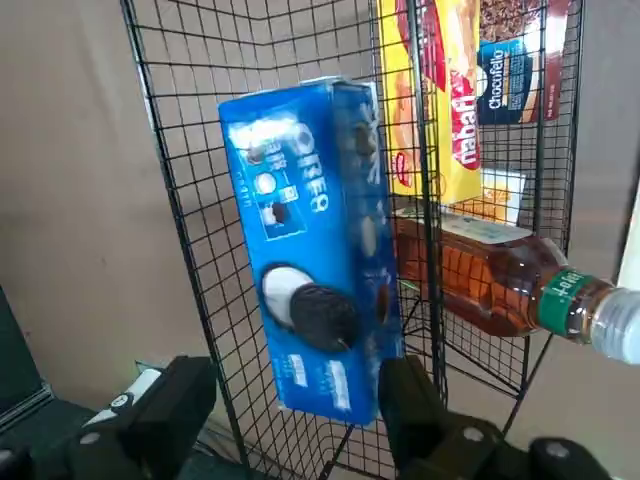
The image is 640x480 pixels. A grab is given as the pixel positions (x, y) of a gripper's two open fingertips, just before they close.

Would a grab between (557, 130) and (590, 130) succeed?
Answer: Yes

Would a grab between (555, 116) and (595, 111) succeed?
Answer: Yes

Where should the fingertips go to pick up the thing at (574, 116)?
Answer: [[560, 115], [589, 113]]

